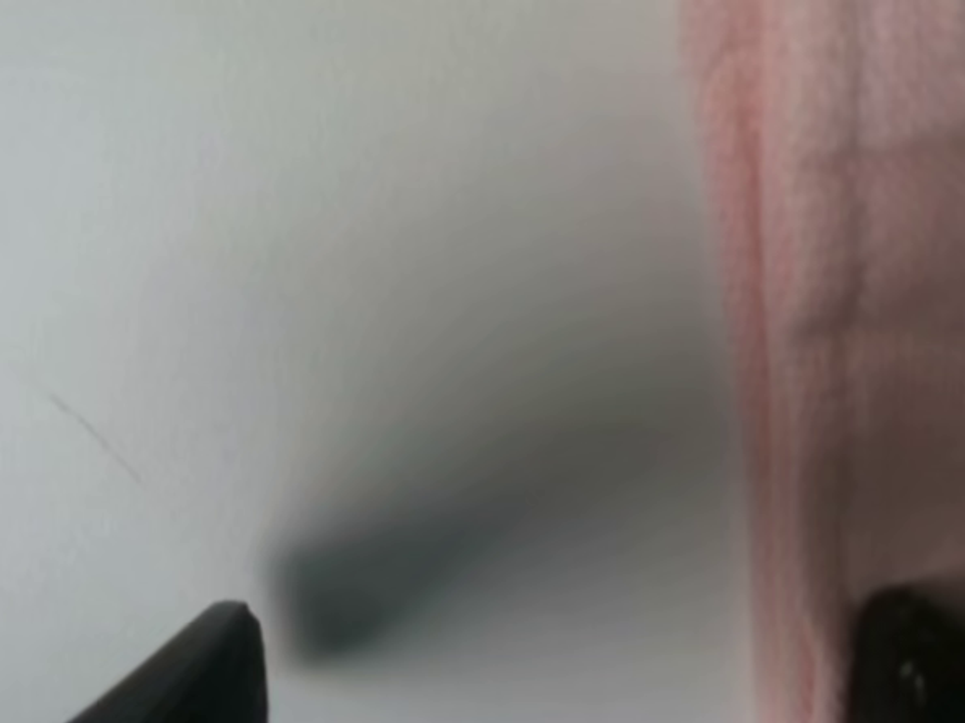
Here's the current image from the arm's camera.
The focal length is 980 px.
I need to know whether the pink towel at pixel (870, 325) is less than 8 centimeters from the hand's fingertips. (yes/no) Yes
